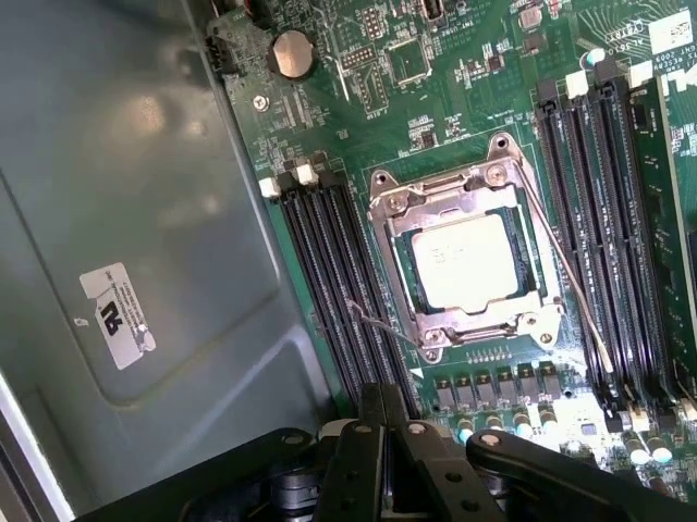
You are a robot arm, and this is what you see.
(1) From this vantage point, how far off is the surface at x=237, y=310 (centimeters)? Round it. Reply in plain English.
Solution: In camera coordinates, the surface at x=237, y=310 has a depth of 19 cm.
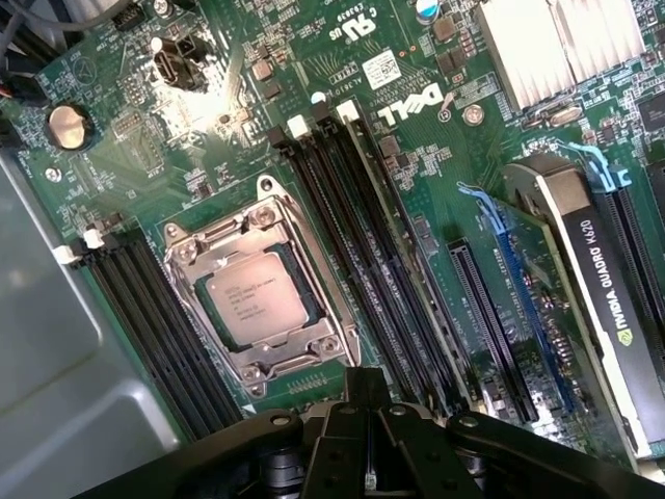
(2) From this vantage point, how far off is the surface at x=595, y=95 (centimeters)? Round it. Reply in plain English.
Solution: In camera coordinates, the surface at x=595, y=95 has a depth of 16 cm.
